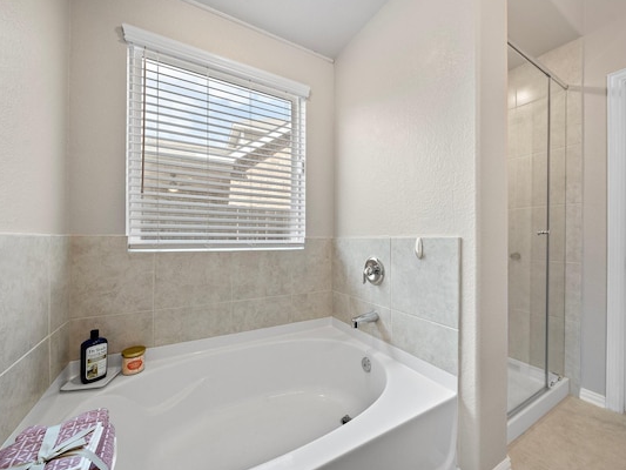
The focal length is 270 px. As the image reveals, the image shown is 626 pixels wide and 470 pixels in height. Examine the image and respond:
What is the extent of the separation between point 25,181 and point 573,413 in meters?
2.79

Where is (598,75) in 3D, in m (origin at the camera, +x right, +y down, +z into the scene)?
(1.77, -0.98, 1.54)

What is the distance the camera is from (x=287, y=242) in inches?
69.0

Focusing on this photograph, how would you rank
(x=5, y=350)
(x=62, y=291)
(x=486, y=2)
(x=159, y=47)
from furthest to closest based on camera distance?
(x=159, y=47)
(x=62, y=291)
(x=486, y=2)
(x=5, y=350)

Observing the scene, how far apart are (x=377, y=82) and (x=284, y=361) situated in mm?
1681

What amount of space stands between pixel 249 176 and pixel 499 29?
139 centimetres

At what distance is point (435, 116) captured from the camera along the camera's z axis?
1154 mm

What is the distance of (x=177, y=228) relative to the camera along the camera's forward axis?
1.50 meters

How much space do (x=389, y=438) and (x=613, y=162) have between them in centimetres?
197

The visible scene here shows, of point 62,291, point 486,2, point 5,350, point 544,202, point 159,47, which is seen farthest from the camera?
point 544,202

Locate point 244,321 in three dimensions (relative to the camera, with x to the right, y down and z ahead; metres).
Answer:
(-0.38, 0.50, 1.60)

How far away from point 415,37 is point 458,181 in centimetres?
76

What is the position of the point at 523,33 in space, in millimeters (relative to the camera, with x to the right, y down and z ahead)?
(1339, -1276, 1612)

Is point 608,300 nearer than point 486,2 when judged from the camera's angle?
No

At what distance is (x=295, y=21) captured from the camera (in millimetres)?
1578

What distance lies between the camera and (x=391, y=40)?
1395 mm

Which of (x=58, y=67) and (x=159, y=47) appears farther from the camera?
(x=159, y=47)

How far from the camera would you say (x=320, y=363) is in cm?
160

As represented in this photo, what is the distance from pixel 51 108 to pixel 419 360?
1818 mm

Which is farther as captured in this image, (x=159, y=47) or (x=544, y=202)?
(x=544, y=202)

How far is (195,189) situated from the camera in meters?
1.51

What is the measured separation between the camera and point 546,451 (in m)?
1.22

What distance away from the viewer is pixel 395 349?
1.32m
